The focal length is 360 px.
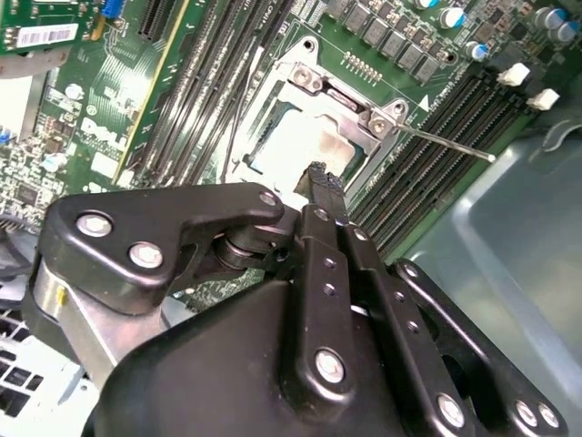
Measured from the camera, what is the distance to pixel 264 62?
0.18 meters

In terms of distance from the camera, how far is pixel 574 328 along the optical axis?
0.12 metres

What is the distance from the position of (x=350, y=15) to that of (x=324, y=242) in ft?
0.37

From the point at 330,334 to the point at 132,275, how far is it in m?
0.04

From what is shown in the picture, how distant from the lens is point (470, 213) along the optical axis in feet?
0.66

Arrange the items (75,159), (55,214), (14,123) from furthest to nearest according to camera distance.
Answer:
1. (75,159)
2. (14,123)
3. (55,214)

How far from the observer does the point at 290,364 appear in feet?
0.21

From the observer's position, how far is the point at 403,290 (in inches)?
3.86

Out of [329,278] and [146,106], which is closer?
[329,278]

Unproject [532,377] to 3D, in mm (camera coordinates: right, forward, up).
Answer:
(88, 129, -58)

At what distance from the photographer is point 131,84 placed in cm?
18.5

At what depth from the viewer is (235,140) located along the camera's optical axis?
195mm

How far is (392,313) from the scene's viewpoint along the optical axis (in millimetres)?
85

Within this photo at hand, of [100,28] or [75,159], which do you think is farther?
[75,159]

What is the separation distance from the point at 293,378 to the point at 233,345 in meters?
0.01

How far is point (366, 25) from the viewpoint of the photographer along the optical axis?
0.543 ft

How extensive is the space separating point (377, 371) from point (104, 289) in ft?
0.19

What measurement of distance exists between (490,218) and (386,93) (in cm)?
8.4

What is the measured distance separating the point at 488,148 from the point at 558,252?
7.1 centimetres

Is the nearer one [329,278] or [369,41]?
[329,278]

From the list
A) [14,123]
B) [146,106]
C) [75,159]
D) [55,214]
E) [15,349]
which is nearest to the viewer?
[55,214]

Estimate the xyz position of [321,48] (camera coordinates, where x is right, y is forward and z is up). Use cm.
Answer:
(1.5, 17.3, 8.1)

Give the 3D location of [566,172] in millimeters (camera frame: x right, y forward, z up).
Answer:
(124, 159, 20)
